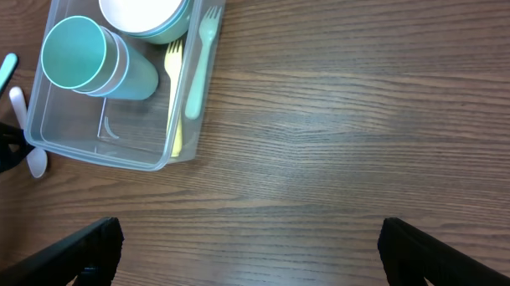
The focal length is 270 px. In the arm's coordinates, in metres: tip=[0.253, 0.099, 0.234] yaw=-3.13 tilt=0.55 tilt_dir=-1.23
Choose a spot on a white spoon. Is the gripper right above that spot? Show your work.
White spoon: pixel (37, 156)
Where the gripper would land: (286, 180)
Offset right in the picture ≈ -0.377 m
Offset up in the picture ≈ 0.027 m
Picture right, in the arm's axes = (cos(yaw), sin(yaw)) = (cos(-3.13), sin(-3.13)) = (-1.000, -0.012)
Picture up, in the arm's axes = (-sin(yaw), cos(yaw)) = (0.012, -1.000)
Move = offset right * picture right + offset up * picture up = -0.377 * (-1.000, -0.012) + 0.027 * (0.012, -1.000) = (0.377, -0.022) m
Target = tip + move = (0.253, 0.099) + (0.377, -0.022) = (0.630, 0.077) m
Distance to move = sqrt(0.377^2 + (-0.022)^2) = 0.378 m
Lined up (within 0.02 m)? 0.378 >= 0.02, so no
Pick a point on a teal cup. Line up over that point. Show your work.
Teal cup: pixel (78, 53)
Where the gripper would land: (286, 180)
Offset right in the picture ≈ -0.228 m
Offset up in the picture ≈ 0.146 m
Picture right, in the arm's axes = (cos(yaw), sin(yaw)) = (cos(-3.13), sin(-3.13)) = (-1.000, -0.012)
Picture up, in the arm's axes = (-sin(yaw), cos(yaw)) = (0.012, -1.000)
Move = offset right * picture right + offset up * picture up = -0.228 * (-1.000, -0.012) + 0.146 * (0.012, -1.000) = (0.230, -0.143) m
Target = tip + move = (0.253, 0.099) + (0.230, -0.143) = (0.483, -0.044) m
Distance to move = sqrt(0.230^2 + (-0.143)^2) = 0.271 m
Lined up already (within 0.02 m)? 0.271 >= 0.02, so no
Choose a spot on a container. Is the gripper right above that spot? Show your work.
Container: pixel (111, 132)
Where the gripper would land: (286, 180)
Offset right in the picture ≈ -0.252 m
Offset up in the picture ≈ 0.064 m
Picture right, in the arm's axes = (cos(yaw), sin(yaw)) = (cos(-3.13), sin(-3.13)) = (-1.000, -0.012)
Picture up, in the arm's axes = (-sin(yaw), cos(yaw)) = (0.012, -1.000)
Move = offset right * picture right + offset up * picture up = -0.252 * (-1.000, -0.012) + 0.064 * (0.012, -1.000) = (0.253, -0.061) m
Target = tip + move = (0.253, 0.099) + (0.253, -0.061) = (0.506, 0.038) m
Distance to move = sqrt(0.253^2 + (-0.061)^2) = 0.260 m
Lined up (within 0.02 m)? 0.260 >= 0.02, so no
